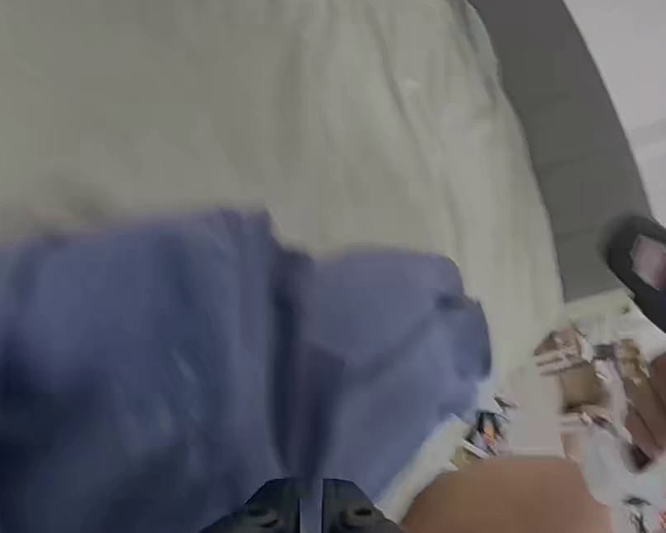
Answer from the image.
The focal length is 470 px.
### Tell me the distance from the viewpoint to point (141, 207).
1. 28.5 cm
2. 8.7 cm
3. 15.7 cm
3.

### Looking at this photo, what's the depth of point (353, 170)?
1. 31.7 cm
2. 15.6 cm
1.

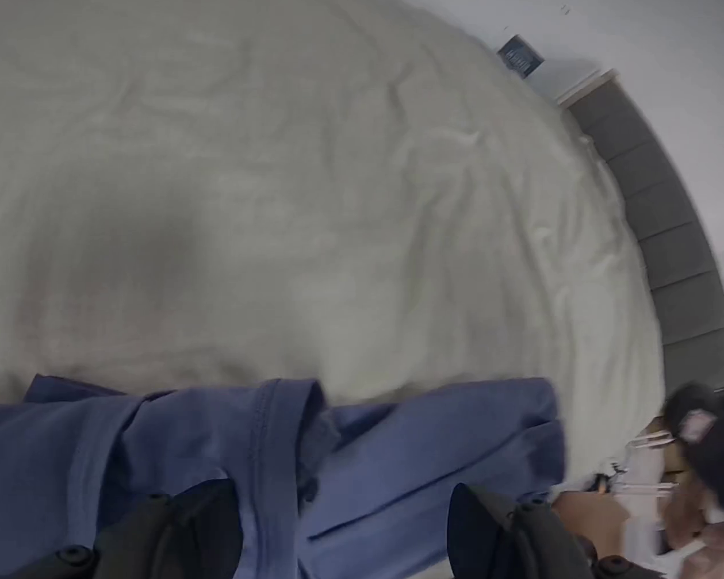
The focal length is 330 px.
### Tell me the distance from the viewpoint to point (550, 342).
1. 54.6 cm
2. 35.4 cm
2.

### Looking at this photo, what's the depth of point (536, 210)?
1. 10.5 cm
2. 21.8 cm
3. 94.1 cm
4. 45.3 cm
4.

